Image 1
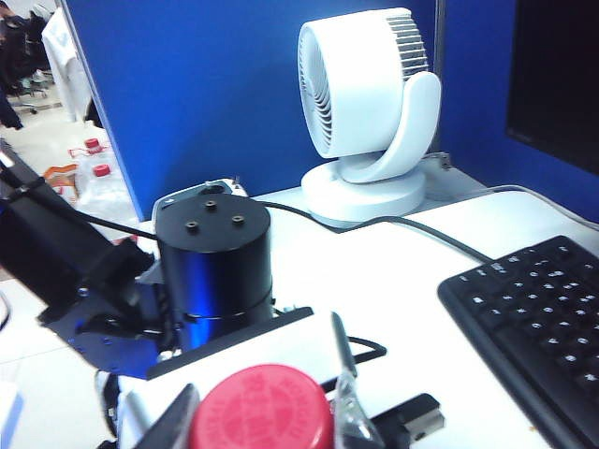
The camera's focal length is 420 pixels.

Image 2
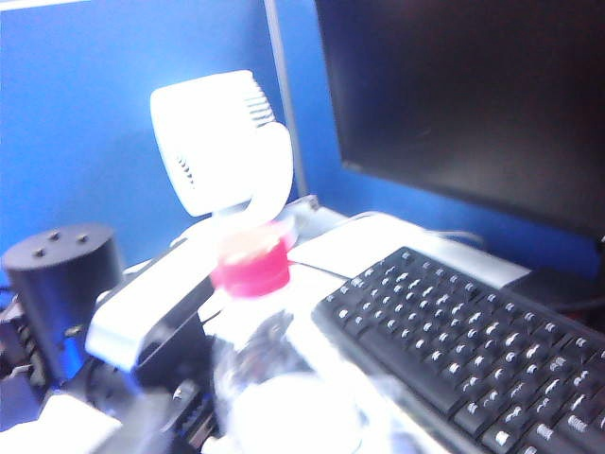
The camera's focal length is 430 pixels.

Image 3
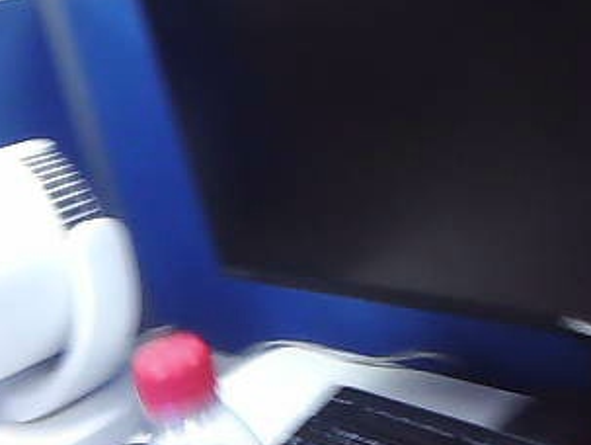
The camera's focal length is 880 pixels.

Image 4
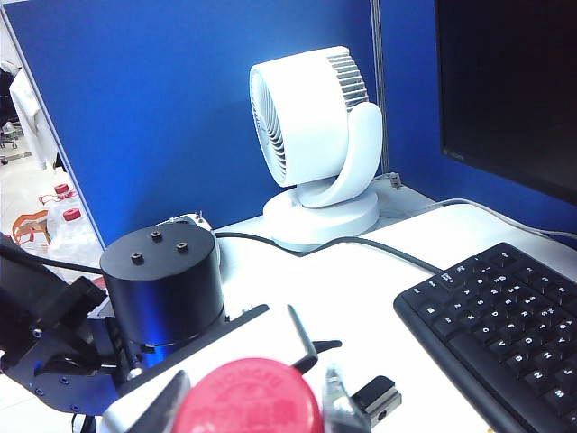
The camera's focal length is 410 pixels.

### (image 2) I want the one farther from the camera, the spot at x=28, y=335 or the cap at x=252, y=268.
spot at x=28, y=335

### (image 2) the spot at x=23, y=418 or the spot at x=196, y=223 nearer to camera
spot at x=23, y=418

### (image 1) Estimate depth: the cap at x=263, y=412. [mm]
84

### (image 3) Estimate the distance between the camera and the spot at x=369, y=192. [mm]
553

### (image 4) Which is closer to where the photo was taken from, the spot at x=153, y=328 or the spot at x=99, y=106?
spot at x=153, y=328

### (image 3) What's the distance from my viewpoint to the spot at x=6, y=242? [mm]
750

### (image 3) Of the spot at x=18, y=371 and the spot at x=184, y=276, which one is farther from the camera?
spot at x=184, y=276

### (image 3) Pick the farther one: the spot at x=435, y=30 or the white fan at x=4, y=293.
white fan at x=4, y=293

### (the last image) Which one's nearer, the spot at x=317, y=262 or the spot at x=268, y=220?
spot at x=317, y=262

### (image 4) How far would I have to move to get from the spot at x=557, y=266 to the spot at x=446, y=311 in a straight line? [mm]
166

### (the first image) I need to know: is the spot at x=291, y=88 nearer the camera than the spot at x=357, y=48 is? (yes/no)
No

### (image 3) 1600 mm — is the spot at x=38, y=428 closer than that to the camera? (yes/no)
Yes

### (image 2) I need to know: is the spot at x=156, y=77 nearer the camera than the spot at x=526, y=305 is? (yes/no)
No

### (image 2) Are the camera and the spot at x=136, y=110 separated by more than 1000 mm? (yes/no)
No

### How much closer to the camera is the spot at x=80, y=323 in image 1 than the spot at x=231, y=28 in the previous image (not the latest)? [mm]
291

